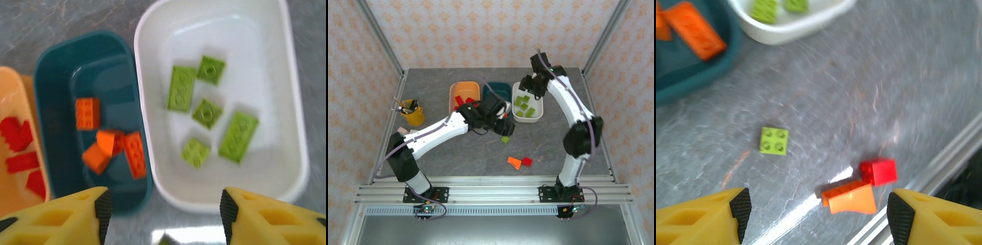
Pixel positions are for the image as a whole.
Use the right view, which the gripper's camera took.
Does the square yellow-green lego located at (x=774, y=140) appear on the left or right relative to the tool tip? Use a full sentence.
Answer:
Aligning the TCP with the square yellow-green lego located at (x=774, y=140) requires a shift to the left.
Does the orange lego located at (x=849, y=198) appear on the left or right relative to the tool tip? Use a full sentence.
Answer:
Aligning the TCP with the orange lego located at (x=849, y=198) requires a shift to the right.
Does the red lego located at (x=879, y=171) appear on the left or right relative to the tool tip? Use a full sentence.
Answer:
Aligning the TCP with the red lego located at (x=879, y=171) requires a shift to the right.
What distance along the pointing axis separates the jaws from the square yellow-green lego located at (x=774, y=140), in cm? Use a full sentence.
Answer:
Projected onto the approach axis, the distance from the fingertips to the square yellow-green lego located at (x=774, y=140) comes to 14.4 centimetres.
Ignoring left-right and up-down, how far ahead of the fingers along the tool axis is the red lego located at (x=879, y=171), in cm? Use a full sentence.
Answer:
Measured along the approach axis, the fingertips are short of the red lego located at (x=879, y=171) by 15.3 centimetres.
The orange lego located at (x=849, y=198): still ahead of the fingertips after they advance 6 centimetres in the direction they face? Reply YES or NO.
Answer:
YES
